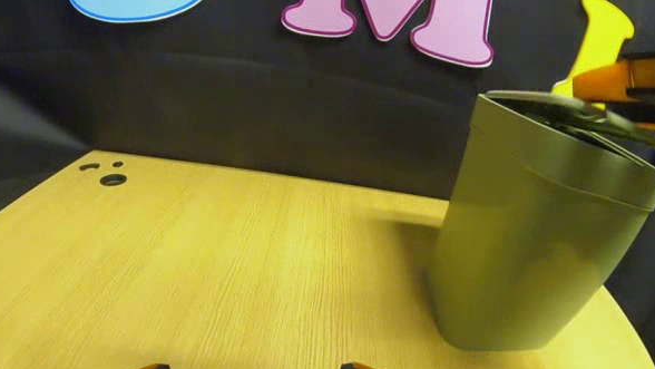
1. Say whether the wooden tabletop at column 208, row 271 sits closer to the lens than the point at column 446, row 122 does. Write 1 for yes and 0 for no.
1
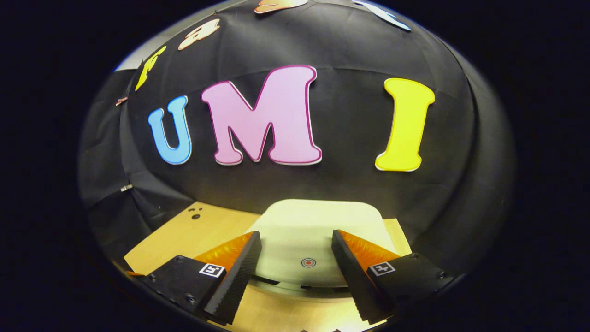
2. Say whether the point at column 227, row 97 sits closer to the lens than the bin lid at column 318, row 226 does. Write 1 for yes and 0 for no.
0
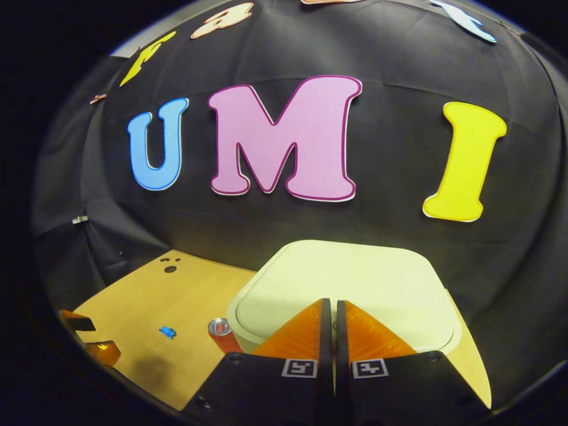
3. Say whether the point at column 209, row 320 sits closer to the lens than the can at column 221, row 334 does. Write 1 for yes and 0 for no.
0
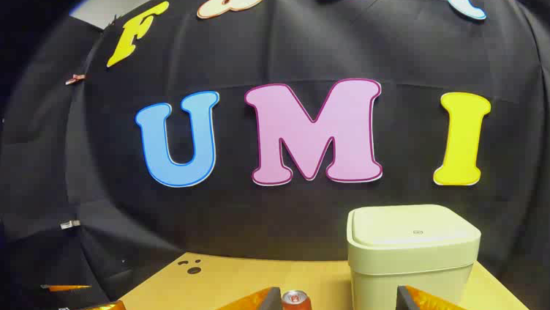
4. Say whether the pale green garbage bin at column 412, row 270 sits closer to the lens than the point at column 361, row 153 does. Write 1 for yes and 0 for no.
1
